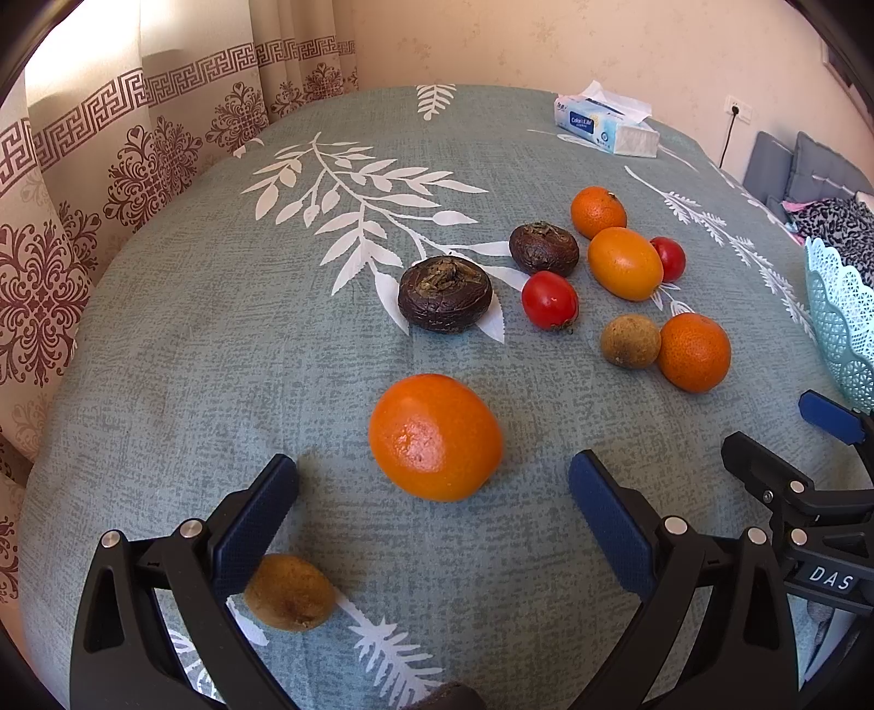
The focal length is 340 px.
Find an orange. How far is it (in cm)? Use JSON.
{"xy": [435, 437], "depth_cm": 8.9}
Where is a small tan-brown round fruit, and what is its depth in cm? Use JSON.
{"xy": [629, 338], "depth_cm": 12.4}
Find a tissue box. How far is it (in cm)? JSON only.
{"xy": [590, 119], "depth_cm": 30.4}
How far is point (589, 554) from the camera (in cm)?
9.1
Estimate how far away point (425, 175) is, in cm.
25.0
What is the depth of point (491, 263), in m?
0.18
